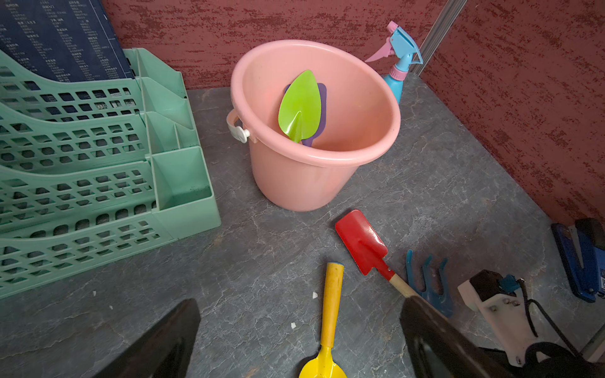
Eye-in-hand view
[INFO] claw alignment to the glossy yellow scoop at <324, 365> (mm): 32 to the right and 225 down
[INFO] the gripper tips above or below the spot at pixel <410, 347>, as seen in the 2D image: above
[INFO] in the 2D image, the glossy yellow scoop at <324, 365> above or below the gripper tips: below
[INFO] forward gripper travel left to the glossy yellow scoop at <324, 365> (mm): 84
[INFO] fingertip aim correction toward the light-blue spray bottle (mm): 177 to the right and 129 up
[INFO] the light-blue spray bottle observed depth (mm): 374
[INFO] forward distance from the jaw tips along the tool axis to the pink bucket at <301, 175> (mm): 182
